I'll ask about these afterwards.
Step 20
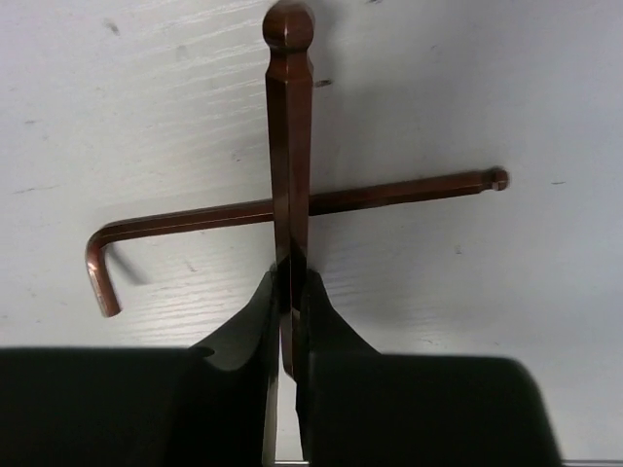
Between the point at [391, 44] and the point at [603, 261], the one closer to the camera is the point at [391, 44].
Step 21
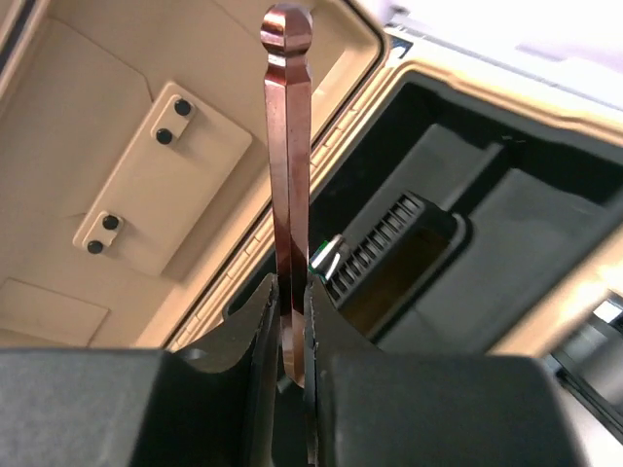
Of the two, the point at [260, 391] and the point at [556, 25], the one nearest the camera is the point at [260, 391].
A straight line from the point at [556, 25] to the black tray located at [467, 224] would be 283 mm long.
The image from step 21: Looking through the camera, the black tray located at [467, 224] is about 265 mm away.
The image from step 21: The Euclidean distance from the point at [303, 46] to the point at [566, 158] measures 187 mm.
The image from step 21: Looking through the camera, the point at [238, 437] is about 64 mm away.
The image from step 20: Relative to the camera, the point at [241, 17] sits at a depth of 86 mm.
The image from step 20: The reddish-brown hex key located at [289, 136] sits 94 mm from the camera.
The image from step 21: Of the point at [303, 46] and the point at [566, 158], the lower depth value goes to the point at [303, 46].
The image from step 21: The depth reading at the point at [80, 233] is 331 mm.
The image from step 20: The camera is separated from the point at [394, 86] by 95 mm.
